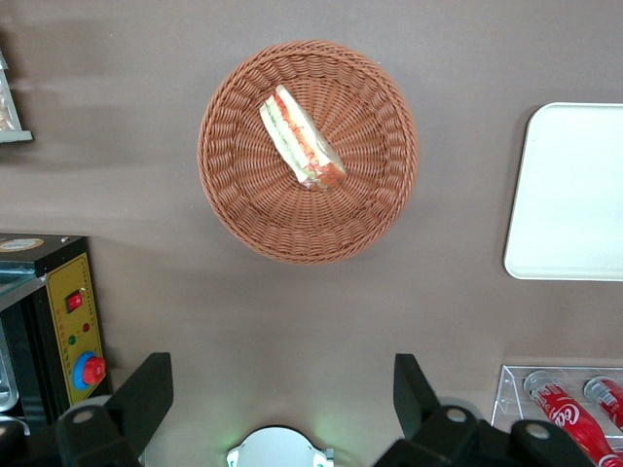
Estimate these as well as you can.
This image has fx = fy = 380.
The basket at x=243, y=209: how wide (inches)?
11.4 in
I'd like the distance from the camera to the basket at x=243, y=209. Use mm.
555 mm
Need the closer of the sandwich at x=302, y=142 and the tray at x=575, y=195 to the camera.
The sandwich
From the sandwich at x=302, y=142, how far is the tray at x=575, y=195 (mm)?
426 mm
